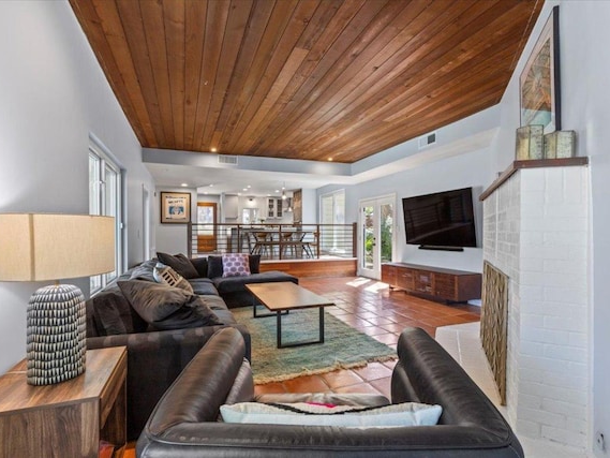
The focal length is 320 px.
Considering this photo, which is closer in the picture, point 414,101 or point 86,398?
point 86,398

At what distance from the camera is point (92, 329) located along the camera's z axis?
1.85 m

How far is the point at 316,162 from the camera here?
708 cm

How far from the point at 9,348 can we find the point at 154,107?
323cm

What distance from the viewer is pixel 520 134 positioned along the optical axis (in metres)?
1.98

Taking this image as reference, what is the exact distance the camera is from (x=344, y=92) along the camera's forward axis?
3.50 m

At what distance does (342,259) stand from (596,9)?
681 cm

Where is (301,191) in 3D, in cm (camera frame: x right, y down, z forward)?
(-11, -126, 1062)

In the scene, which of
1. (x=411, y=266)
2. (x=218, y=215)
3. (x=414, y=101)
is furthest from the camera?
(x=218, y=215)

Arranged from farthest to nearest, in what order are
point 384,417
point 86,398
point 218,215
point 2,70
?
point 218,215, point 2,70, point 86,398, point 384,417

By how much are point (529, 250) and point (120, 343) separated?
231 centimetres

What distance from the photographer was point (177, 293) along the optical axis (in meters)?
2.08

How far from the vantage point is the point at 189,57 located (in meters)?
2.70

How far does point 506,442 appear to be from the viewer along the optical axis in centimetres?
73

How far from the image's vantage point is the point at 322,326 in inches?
131

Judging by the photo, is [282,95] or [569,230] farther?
[282,95]

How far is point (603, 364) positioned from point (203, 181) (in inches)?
315

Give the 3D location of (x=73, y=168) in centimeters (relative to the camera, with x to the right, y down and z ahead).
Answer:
(-155, -40, 207)

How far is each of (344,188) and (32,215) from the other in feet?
27.3

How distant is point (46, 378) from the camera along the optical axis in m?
1.14

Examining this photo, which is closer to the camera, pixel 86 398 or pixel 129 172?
pixel 86 398

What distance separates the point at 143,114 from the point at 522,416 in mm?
4715

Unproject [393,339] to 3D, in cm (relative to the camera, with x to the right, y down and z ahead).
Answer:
(96, 119, 346)
